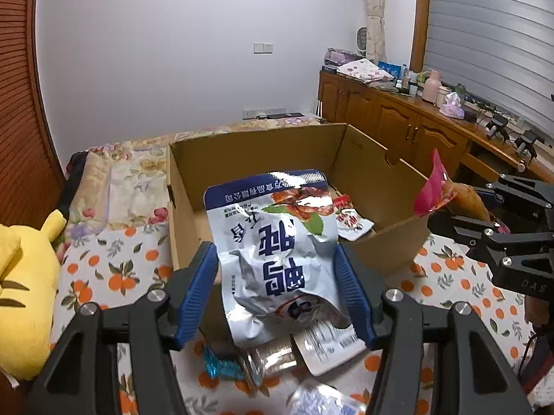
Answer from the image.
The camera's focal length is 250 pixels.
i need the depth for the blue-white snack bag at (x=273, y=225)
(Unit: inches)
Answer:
4.5 in
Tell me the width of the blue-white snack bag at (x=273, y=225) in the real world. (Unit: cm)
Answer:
5.5 cm
